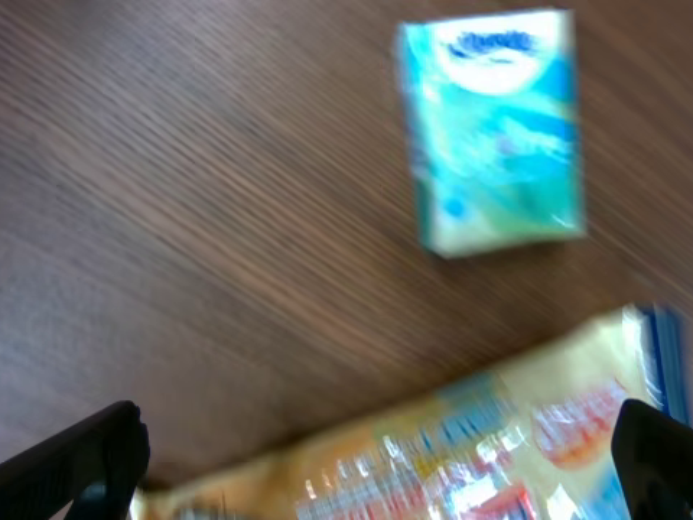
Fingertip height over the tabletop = 89 millimetres
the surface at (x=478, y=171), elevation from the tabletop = 28 millimetres
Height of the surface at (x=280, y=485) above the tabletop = 19 millimetres
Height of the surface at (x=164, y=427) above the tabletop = 0 millimetres
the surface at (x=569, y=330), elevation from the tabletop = 0 millimetres
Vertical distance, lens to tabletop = 176 millimetres
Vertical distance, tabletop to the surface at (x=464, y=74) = 26 millimetres
